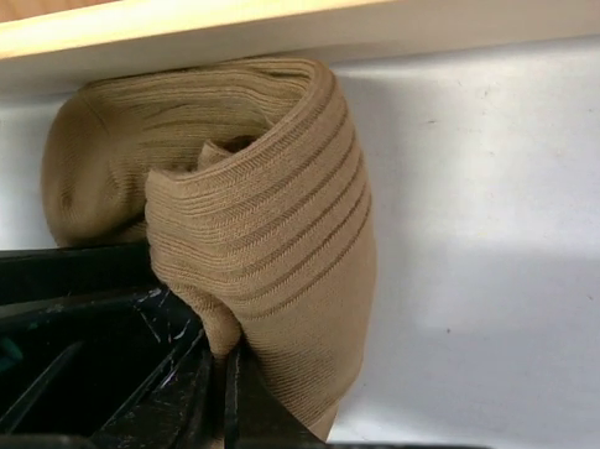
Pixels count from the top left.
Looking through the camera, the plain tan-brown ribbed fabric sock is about 4.2 inches away.
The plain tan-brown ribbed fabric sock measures 2.5 inches across.
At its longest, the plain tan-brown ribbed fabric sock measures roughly 3.7 inches.
